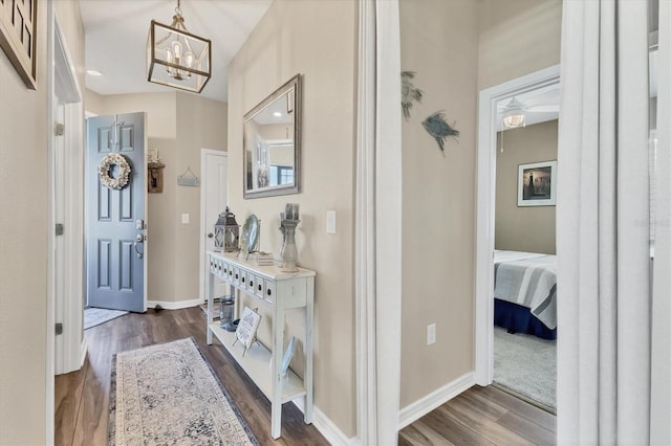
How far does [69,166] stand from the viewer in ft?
7.98

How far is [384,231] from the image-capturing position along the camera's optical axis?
144 centimetres

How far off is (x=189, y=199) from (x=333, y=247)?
3.12 m

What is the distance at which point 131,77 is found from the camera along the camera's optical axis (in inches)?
142

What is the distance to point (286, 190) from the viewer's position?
2.13m

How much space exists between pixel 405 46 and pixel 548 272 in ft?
8.10

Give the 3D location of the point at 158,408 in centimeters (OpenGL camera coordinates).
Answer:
(-108, -114, -189)

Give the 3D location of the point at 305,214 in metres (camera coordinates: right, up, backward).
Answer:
(-0.19, 0.06, -1.94)

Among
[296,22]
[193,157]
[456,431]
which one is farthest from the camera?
[193,157]

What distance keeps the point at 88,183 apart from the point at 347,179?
3.86 meters

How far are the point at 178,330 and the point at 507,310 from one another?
341 cm

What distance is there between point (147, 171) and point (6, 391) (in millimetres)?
3363

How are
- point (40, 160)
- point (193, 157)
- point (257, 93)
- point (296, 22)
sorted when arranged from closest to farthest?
point (40, 160) < point (296, 22) < point (257, 93) < point (193, 157)

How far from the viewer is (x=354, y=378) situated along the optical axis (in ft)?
5.06

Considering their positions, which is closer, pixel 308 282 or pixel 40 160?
pixel 40 160

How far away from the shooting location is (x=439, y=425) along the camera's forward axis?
179cm

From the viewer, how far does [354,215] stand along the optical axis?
5.06 ft

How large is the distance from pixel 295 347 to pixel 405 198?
1.19 metres

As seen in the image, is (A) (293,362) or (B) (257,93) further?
(B) (257,93)

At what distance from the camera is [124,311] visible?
3.71 m

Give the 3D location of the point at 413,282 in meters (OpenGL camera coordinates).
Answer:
(0.47, -0.36, -1.86)

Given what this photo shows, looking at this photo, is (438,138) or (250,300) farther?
(250,300)

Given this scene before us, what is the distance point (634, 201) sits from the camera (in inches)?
29.0
